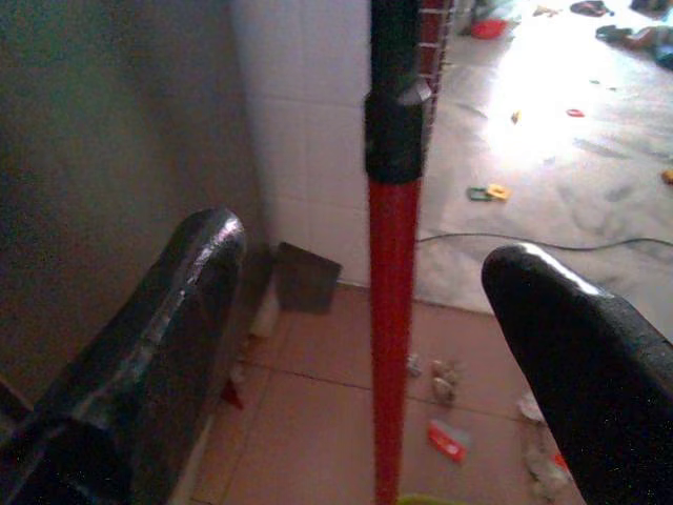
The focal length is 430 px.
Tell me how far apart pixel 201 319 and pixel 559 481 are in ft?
2.934

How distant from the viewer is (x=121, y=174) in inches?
18.71

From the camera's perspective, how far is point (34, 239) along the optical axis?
14.80 inches

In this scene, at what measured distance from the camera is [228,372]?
0.844 metres

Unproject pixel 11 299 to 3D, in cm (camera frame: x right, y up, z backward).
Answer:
(-28.0, -4.2, -36.2)

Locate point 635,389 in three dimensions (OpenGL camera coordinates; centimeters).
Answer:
(4.2, -2.0, -6.0)

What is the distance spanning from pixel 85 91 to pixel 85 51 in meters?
0.037

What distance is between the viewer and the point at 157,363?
62mm

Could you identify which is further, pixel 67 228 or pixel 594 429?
pixel 67 228

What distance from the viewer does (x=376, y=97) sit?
0.130 meters

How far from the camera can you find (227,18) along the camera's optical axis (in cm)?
67.5

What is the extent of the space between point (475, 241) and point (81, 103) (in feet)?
3.474

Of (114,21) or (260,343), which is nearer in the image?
(114,21)

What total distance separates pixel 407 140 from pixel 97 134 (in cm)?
40.9

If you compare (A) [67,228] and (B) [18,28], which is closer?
(B) [18,28]

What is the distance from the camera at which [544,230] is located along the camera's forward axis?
4.229 feet

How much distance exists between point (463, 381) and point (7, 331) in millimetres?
799

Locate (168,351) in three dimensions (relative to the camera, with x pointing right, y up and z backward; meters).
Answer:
(-0.026, -0.015, -0.065)

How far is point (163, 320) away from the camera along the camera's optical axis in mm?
65

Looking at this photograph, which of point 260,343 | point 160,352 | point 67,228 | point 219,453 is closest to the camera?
point 160,352

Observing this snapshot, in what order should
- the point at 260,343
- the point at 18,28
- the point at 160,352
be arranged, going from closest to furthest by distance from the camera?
the point at 160,352 < the point at 18,28 < the point at 260,343

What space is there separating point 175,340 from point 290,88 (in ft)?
2.672

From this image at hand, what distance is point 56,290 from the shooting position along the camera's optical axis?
406 mm
